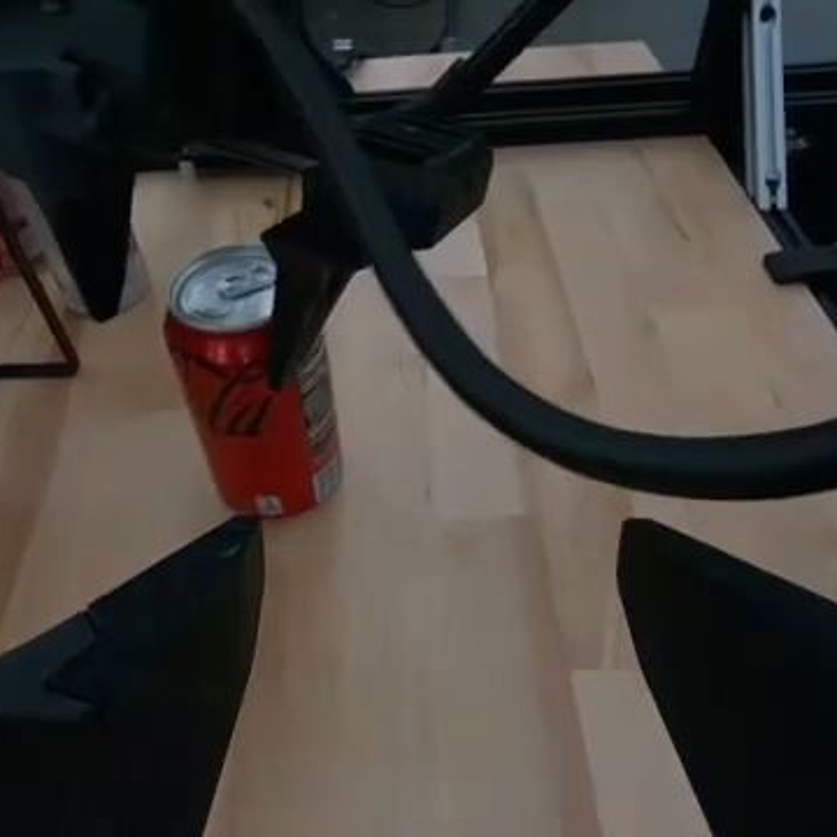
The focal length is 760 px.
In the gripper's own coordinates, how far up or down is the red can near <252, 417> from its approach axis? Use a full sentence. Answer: The up/down offset of the red can near <252, 417> from the tool axis, in the end effector's frame, is 4.7 cm down.
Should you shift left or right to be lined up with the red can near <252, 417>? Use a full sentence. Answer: For alignment with the red can near <252, 417>, the direction of travel is left.
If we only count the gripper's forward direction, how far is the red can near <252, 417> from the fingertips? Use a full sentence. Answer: Counting only the direction the gripper points, the red can near <252, 417> is ahead of the jaw tips by 19.5 cm.
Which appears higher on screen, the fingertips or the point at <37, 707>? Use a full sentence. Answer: The fingertips are higher in the picture.
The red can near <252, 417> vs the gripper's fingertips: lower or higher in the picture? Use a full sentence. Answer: The red can near <252, 417> is higher in the picture.
